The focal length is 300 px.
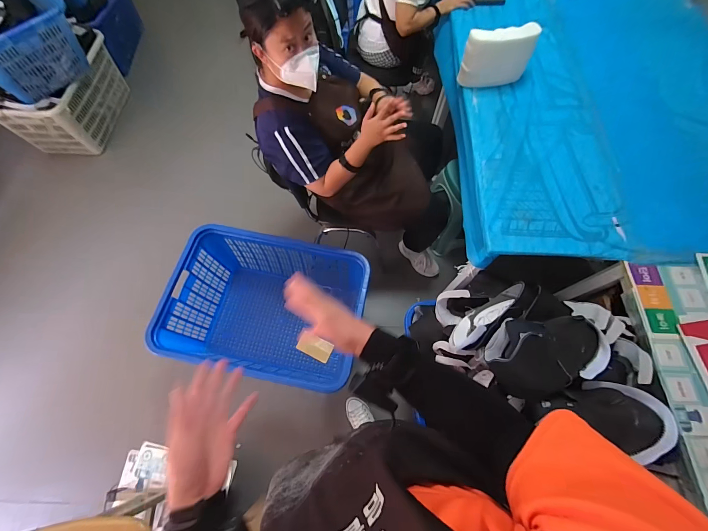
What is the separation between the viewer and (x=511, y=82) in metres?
1.227

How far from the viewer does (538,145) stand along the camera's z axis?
3.680 feet

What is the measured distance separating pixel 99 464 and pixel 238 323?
3.207 feet

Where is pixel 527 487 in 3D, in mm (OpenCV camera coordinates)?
(154, 198, 272)

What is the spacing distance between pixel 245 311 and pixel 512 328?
4.324ft

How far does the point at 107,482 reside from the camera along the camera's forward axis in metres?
1.523

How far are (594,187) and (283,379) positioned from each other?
1.335 metres

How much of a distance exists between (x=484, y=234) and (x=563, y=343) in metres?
0.402

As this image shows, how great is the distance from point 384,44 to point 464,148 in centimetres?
91.4

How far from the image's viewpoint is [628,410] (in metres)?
0.629

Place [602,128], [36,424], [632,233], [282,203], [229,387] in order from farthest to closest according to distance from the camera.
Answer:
1. [282,203]
2. [36,424]
3. [602,128]
4. [632,233]
5. [229,387]

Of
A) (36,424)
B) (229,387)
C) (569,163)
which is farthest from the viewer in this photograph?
(36,424)

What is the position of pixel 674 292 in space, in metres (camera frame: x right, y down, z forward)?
(0.988, 0.084, 0.941)

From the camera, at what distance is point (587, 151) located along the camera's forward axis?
112.6 cm

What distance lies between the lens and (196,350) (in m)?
1.408

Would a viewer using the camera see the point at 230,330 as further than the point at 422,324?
Yes

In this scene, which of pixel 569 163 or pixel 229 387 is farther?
pixel 569 163

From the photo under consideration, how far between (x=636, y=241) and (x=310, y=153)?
1.083 metres

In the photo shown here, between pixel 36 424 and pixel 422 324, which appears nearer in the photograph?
pixel 422 324

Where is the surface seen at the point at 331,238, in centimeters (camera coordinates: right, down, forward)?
(-10.7, -12.5, 139.8)

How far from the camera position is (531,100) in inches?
47.72

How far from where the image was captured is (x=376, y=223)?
1295 mm

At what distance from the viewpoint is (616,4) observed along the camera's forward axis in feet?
4.937
